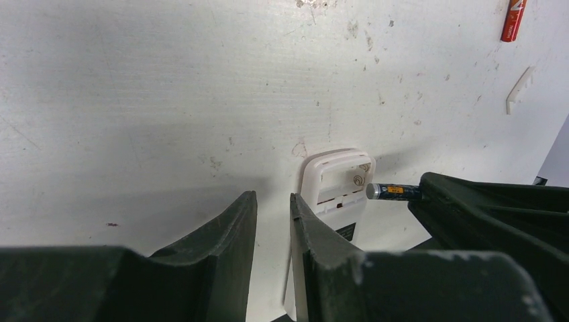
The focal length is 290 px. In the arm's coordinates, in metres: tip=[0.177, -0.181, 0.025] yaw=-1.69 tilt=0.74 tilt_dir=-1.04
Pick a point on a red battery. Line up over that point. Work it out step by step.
Red battery: pixel (510, 19)
Going straight down, the gripper lands at: (254, 183)
Error right in the picture ≈ 0.257 m
Error up in the picture ≈ 0.084 m
Picture right, in the arm's axes = (cos(yaw), sin(yaw)) = (cos(-1.69), sin(-1.69)) = (-0.119, -0.993)
Picture up, in the arm's axes = (-sin(yaw), cos(yaw)) = (0.993, -0.119)
Move = error right × picture right + error up × picture up = 0.257 × (-0.119, -0.993) + 0.084 × (0.993, -0.119) = (0.053, -0.265) m
Goal = tip + move = (0.177, -0.181) + (0.053, -0.265) = (0.230, -0.446) m
Length of the move = √(0.053² + (-0.265)²) = 0.270 m
Already lined up (within 0.02 m)? 0.270 ≥ 0.02, so no
